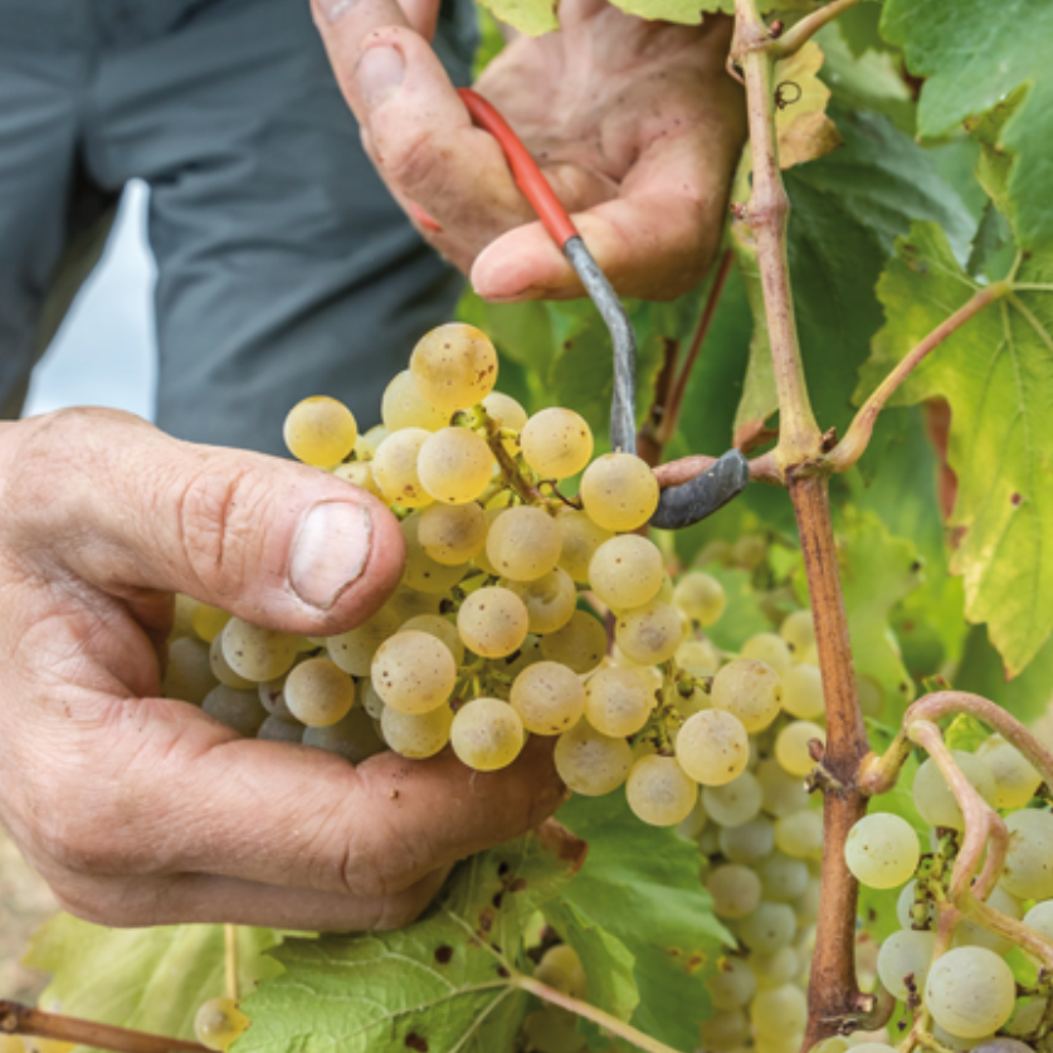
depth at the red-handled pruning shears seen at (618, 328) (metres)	0.35
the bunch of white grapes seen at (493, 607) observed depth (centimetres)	32
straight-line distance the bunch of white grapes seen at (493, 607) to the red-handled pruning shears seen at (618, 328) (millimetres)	69
